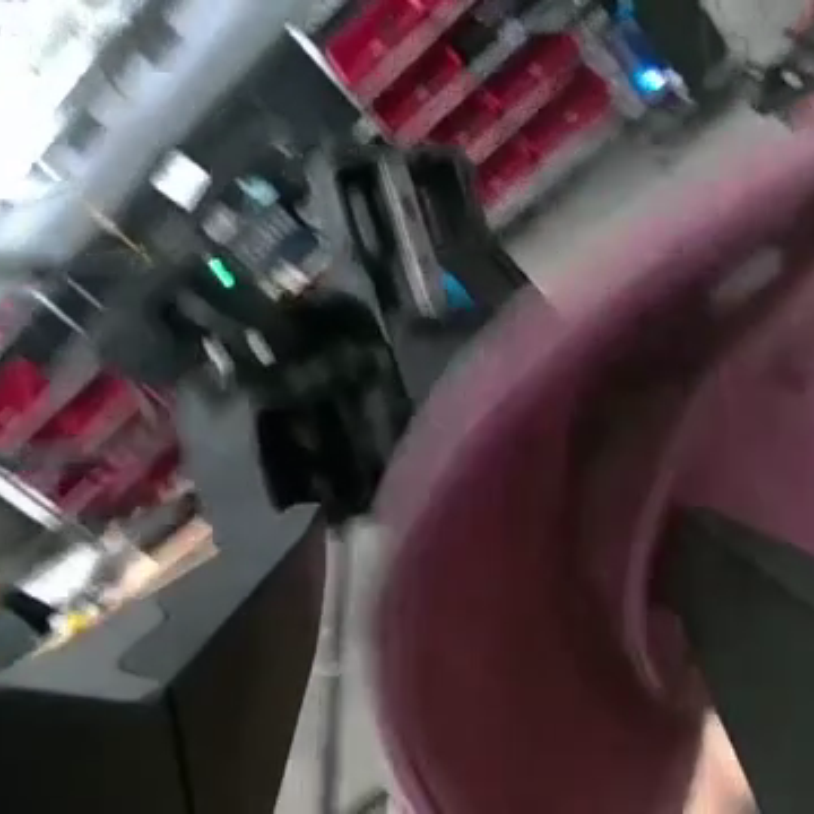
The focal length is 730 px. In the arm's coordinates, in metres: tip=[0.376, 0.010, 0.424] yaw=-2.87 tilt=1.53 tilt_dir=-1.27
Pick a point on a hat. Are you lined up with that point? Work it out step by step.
Hat: at (611, 453)
Going straight down, the gripper lands at: (526, 564)
Gap right in the image ≈ 0.020 m
Gap up in the image ≈ 0.014 m
Image right, in the arm's axes = (cos(yaw), sin(yaw)) = (cos(-2.87), sin(-2.87)) = (-0.963, -0.268)
Image up, in the arm's axes = (-sin(yaw), cos(yaw)) = (0.268, -0.963)
Move = gap right × image right + gap up × image up = 0.020 × (-0.963, -0.268) + 0.014 × (0.268, -0.963) = (-0.016, -0.019) m
Goal = tip + move = (0.376, 0.010) + (-0.016, -0.019) = (0.360, -0.009) m
Distance to move = √((-0.016)² + (-0.019)²) = 0.025 m
Lined up (within 0.02 m)? 0.025 ≥ 0.02, so no
